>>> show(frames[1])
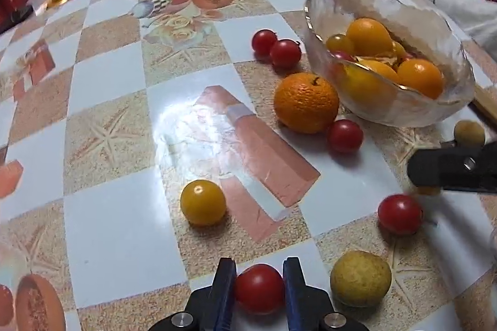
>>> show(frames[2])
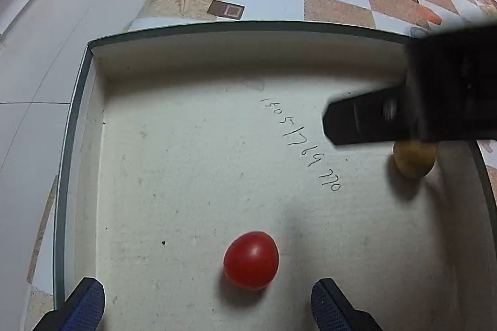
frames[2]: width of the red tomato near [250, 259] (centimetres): 2.3
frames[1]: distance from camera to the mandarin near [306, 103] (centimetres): 14.2
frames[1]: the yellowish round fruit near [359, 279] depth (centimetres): 10.8
